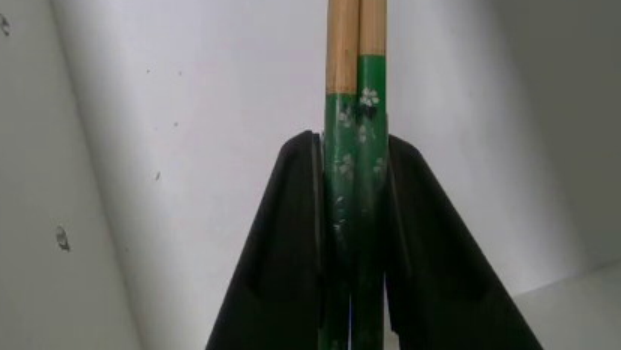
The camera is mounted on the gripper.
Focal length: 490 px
How far does the surface at x=417, y=27 lie from the point of view of this shot? Tell me briefly. Answer: The depth is 28.8 centimeters.
What's the depth to the surface at x=599, y=62? Tell me briefly. Answer: It's roughly 28.9 centimeters from the lens.
Depth reading at the surface at x=120, y=181? Tell me briefly. Answer: The depth is 27.7 centimeters.
camera to the surface at x=569, y=102 distance pls
Tell me briefly. Answer: 28.7 centimeters, roughly.
Let me check the distance from the surface at x=120, y=181 to the surface at x=189, y=156. Tell me briefly. Answer: ~4.2 centimeters
Does the surface at x=189, y=156 sit beyond the 50 centimeters mark from the camera? (Y/N) Answer: N.
